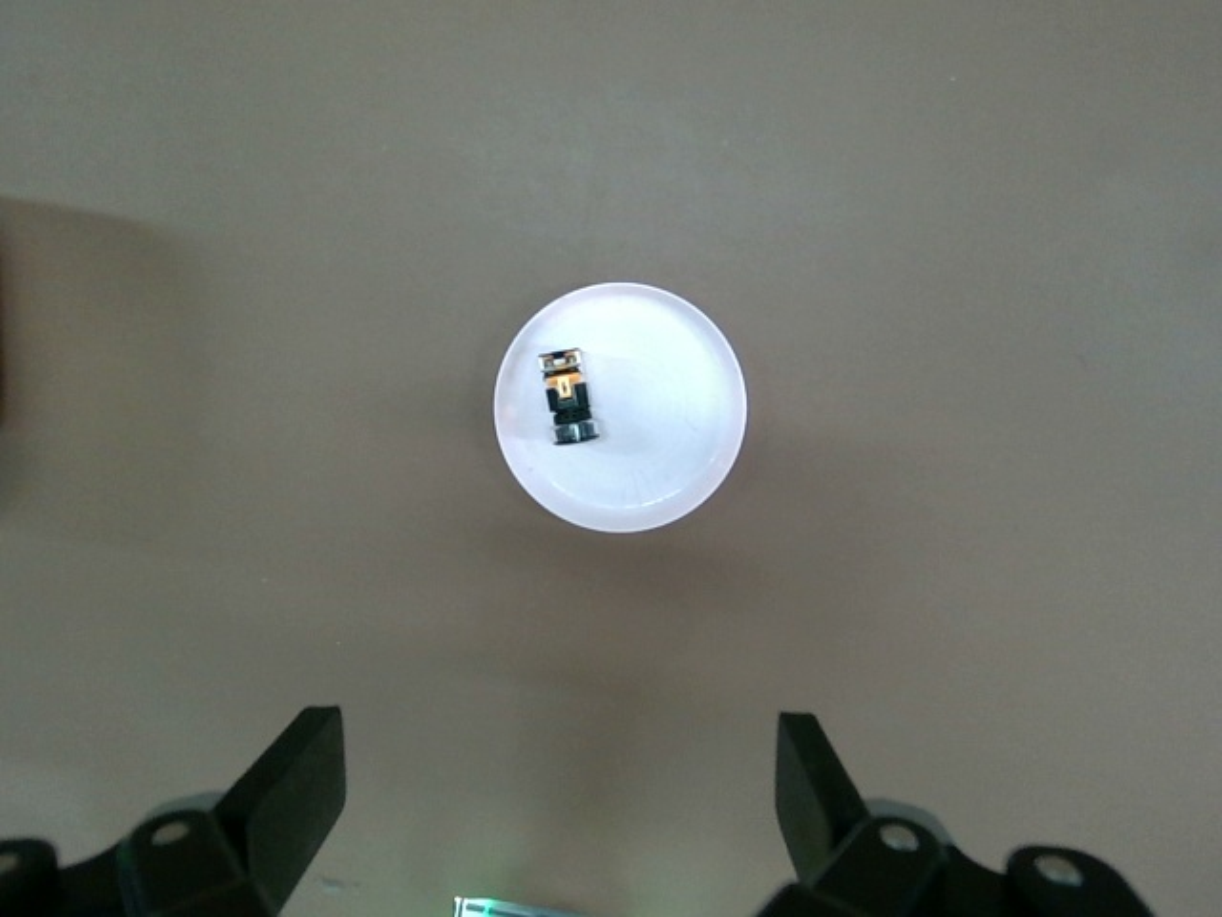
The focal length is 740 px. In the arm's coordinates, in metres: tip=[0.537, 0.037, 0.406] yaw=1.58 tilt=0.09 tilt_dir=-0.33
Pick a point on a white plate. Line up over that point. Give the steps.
White plate: at (663, 377)
Going straight down, the gripper lands at: (612, 432)
Gap right in the image ≈ 0.037 m
Gap up in the image ≈ 0.041 m
Image right, in the arm's axes = (cos(yaw), sin(yaw)) = (cos(1.58), sin(1.58)) = (-0.009, 1.000)
Image up, in the arm's axes = (-sin(yaw), cos(yaw)) = (-1.000, -0.009)
Move = gap right · image right + gap up · image up = 0.037 · (-0.009, 1.000) + 0.041 · (-1.000, -0.009) = (-0.041, 0.037) m
Target = tip + move = (0.537, 0.037) + (-0.041, 0.037) = (0.496, 0.074) m
Distance to move = √((-0.041)² + 0.037²) = 0.055 m
Lined up before the move (within 0.02 m)? 0.055 ≥ 0.02, so no
